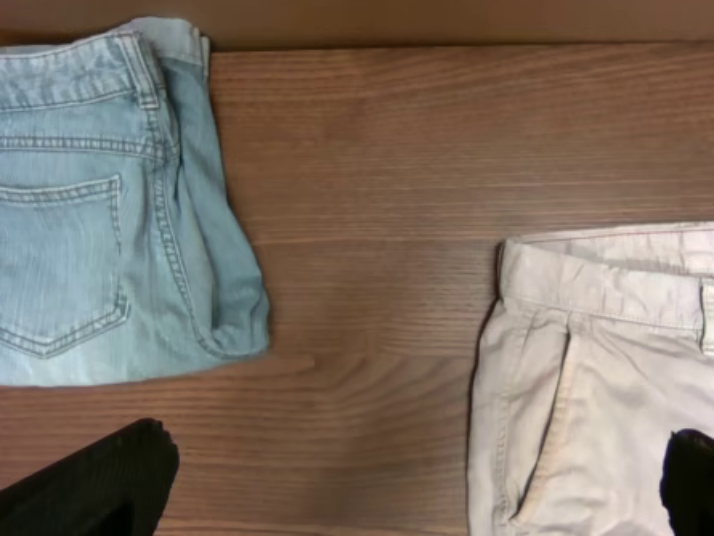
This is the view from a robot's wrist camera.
Operator: I need to know if the spot at pixel (515,138) is closer than 0.17 m to the camera.
Robot: no
Operator: Length of the straight line joining the spot at pixel (559,390) and the spot at pixel (689,188), in metres?
Robot: approx. 0.186 m
Operator: Tell me the distance from the viewpoint to the spot at pixel (689,188). Answer in metres.
Robot: approx. 0.373 m
Operator: Straight-line distance, the spot at pixel (419,300) to the spot at pixel (515,138), in metres?
Robot: approx. 0.150 m
Operator: Are the camera and the spot at pixel (146,190) separated by more than 0.9 m?
Robot: no
